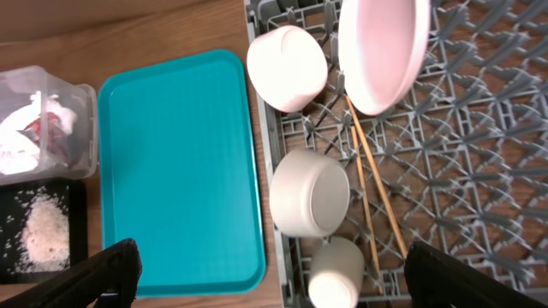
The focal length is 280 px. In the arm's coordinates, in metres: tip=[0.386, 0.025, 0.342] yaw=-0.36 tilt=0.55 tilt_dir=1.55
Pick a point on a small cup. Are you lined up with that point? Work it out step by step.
Small cup: at (311, 186)
Spot straight below the gripper: (312, 201)
Offset right in the picture ≈ -0.001 m
Offset up in the picture ≈ 0.017 m
Picture right, in the arm's axes = (cos(yaw), sin(yaw)) = (cos(-0.36), sin(-0.36)) = (0.936, -0.352)
Picture up, in the arm's axes = (-sin(yaw), cos(yaw)) = (0.352, 0.936)
Move = offset right * picture right + offset up * picture up = -0.001 * (0.936, -0.352) + 0.017 * (0.352, 0.936) = (0.005, 0.016) m
Target = tip + move = (0.386, 0.025) + (0.005, 0.016) = (0.391, 0.041) m
Length of the move = sqrt(0.005^2 + 0.016^2) = 0.017 m
Lined up (within 0.02 m)? 0.017 < 0.02, so yes
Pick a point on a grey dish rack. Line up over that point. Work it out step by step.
Grey dish rack: at (457, 140)
Spot straight below the gripper: (312, 201)
Offset right in the picture ≈ 0.195 m
Offset up in the picture ≈ 0.079 m
Picture right, in the arm's axes = (cos(yaw), sin(yaw)) = (cos(-0.36), sin(-0.36)) = (0.936, -0.352)
Picture up, in the arm's axes = (-sin(yaw), cos(yaw)) = (0.352, 0.936)
Move = offset right * picture right + offset up * picture up = 0.195 * (0.936, -0.352) + 0.079 * (0.352, 0.936) = (0.210, 0.005) m
Target = tip + move = (0.386, 0.025) + (0.210, 0.005) = (0.596, 0.030) m
Length of the move = sqrt(0.210^2 + 0.005^2) = 0.210 m
Already lined up (within 0.02 m)? 0.210 >= 0.02, so no
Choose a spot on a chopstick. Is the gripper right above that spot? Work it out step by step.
Chopstick: at (402, 246)
Spot straight below the gripper: (312, 201)
Offset right in the picture ≈ 0.116 m
Offset up in the picture ≈ -0.066 m
Picture right, in the arm's axes = (cos(yaw), sin(yaw)) = (cos(-0.36), sin(-0.36)) = (0.936, -0.352)
Picture up, in the arm's axes = (-sin(yaw), cos(yaw)) = (0.352, 0.936)
Move = offset right * picture right + offset up * picture up = 0.116 * (0.936, -0.352) + (-0.066) * (0.352, 0.936) = (0.085, -0.103) m
Target = tip + move = (0.386, 0.025) + (0.085, -0.103) = (0.471, -0.078) m
Length of the move = sqrt(0.085^2 + (-0.103)^2) = 0.134 m
Lined up (within 0.02 m)? 0.134 >= 0.02, so no
